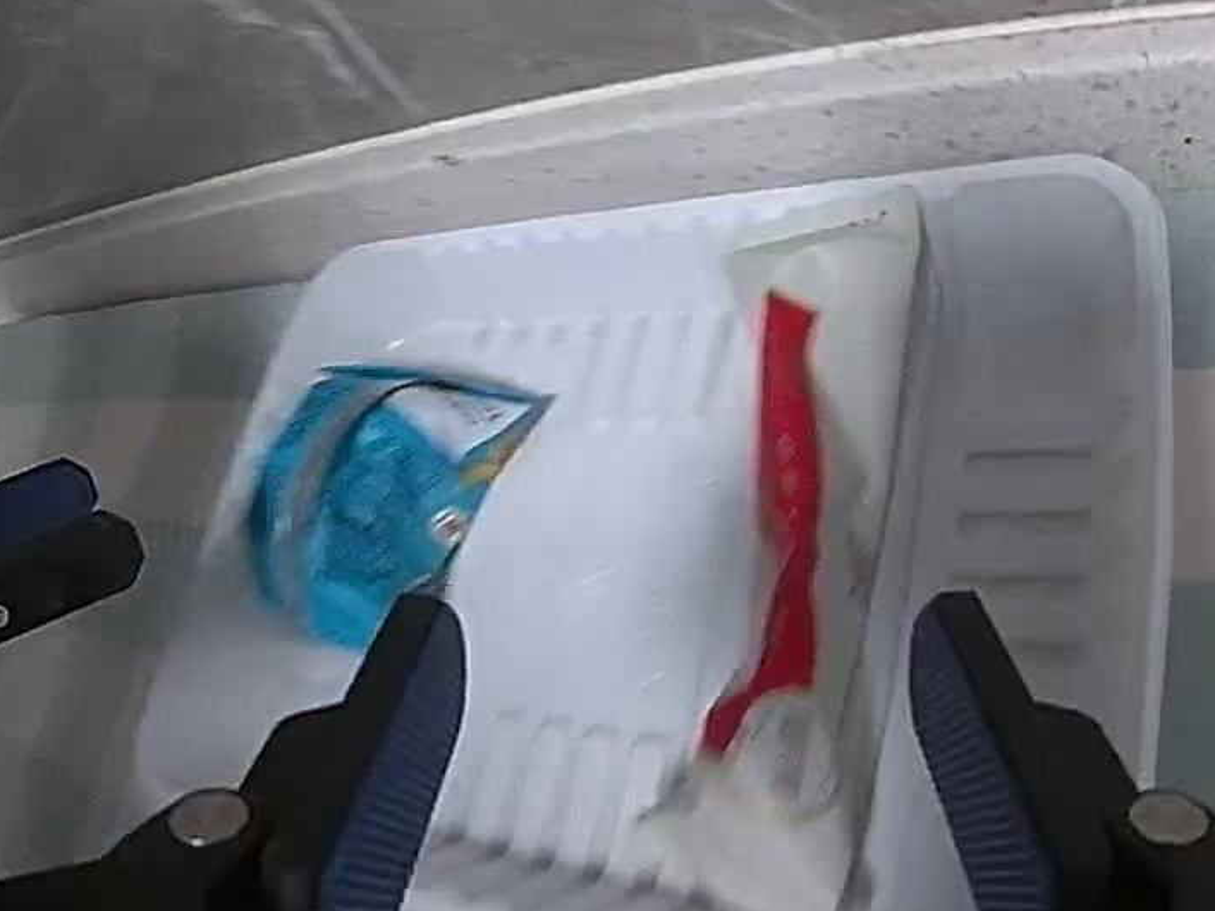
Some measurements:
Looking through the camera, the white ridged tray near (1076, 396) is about 235 mm away.
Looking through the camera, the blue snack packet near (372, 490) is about 273 mm away.
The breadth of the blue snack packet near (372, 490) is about 62 mm.
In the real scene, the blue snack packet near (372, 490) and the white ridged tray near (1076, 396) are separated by 183 mm, point to point.
